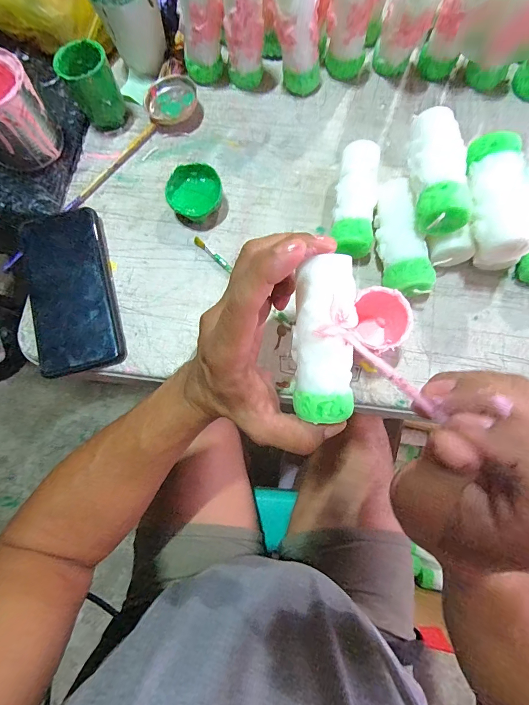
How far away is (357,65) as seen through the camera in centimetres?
38.2

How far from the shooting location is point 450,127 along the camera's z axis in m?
0.298

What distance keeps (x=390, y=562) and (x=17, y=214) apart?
619mm

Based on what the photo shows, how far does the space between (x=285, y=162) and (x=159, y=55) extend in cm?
19.4

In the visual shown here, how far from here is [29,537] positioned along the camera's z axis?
299 millimetres

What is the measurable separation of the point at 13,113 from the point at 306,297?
32.0 cm

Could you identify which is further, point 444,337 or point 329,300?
point 444,337

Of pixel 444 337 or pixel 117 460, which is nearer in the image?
pixel 117 460

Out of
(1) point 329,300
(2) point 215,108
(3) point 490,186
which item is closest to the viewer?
(1) point 329,300

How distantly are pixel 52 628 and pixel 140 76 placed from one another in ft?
1.821

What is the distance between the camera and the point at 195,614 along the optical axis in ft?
0.965

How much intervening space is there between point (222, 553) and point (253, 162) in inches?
20.66

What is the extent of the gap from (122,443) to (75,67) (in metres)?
0.382

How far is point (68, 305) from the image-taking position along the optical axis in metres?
0.324

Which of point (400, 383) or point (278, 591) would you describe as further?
point (278, 591)

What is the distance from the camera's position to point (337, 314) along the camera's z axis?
0.680 ft

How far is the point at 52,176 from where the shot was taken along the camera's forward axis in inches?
14.02

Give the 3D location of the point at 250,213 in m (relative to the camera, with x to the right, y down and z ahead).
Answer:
(-0.015, -0.146, 0.359)

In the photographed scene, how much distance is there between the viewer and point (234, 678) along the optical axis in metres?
0.237

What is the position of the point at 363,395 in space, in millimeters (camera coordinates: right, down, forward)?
(92, 40, 317)

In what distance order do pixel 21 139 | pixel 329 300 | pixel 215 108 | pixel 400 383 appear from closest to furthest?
pixel 400 383
pixel 329 300
pixel 21 139
pixel 215 108

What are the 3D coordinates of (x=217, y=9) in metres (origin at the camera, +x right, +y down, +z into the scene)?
(-0.046, -0.335, 0.335)

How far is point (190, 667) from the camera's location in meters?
0.237
